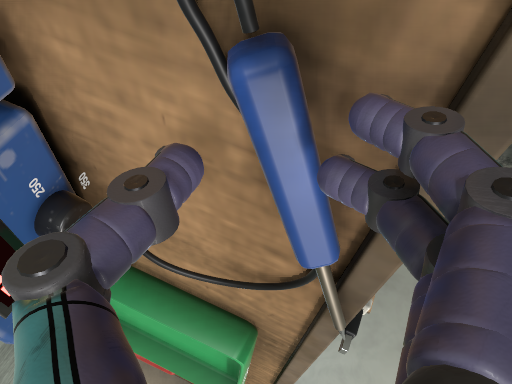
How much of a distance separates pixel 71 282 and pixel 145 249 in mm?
18

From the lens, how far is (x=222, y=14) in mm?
104

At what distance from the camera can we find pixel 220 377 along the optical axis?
1.601 ft

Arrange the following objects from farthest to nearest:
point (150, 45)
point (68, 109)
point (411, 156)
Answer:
point (68, 109)
point (150, 45)
point (411, 156)

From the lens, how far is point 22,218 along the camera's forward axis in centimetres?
18.2

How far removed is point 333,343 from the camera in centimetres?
209.7

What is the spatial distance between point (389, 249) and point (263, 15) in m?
0.089

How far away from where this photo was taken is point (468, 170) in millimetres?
61

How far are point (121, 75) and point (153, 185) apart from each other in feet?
0.255

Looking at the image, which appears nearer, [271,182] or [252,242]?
[271,182]

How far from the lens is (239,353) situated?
281 mm

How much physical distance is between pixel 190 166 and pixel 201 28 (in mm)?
35

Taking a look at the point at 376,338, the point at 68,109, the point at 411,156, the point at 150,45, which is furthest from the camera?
the point at 376,338

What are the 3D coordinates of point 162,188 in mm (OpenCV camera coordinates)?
(-19, -1, 79)

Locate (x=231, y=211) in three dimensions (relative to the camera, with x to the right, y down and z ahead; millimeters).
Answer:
(-11, 9, 182)

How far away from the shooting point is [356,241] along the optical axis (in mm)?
158

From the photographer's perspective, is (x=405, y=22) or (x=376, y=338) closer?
(x=405, y=22)

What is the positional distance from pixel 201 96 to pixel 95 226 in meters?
0.072

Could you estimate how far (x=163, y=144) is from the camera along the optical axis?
0.534 feet

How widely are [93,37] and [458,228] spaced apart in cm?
12.5

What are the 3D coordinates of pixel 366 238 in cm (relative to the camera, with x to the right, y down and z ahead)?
(4.2, 1.8, 15.2)

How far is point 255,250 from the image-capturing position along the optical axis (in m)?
0.202

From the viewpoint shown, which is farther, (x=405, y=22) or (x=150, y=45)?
(x=150, y=45)
